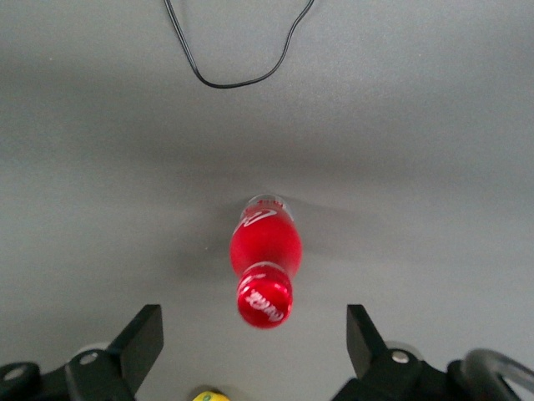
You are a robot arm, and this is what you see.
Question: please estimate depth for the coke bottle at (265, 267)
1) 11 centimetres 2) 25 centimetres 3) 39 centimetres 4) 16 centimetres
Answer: 4

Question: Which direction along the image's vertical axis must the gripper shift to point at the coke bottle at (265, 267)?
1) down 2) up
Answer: 2

